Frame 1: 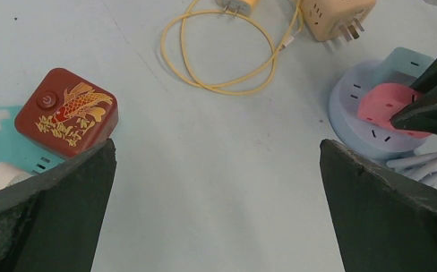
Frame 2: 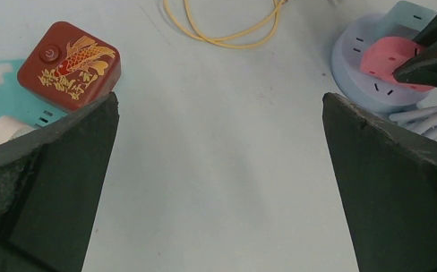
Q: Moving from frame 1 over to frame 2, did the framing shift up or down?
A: down
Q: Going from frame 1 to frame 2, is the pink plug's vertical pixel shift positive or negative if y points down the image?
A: negative
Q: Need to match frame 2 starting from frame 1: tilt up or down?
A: down
